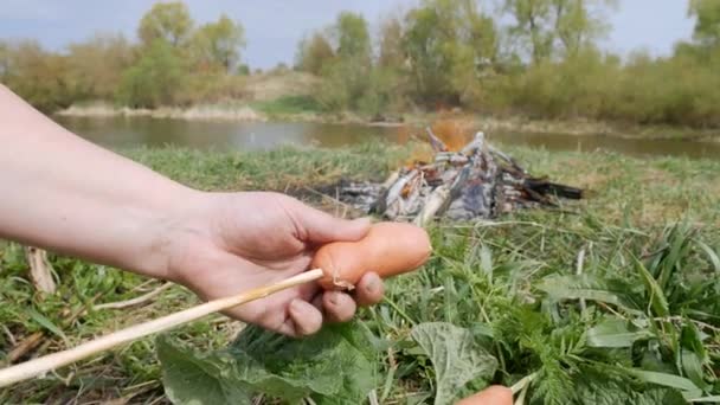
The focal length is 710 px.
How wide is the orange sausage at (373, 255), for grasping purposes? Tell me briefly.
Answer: I'd estimate 36 millimeters.
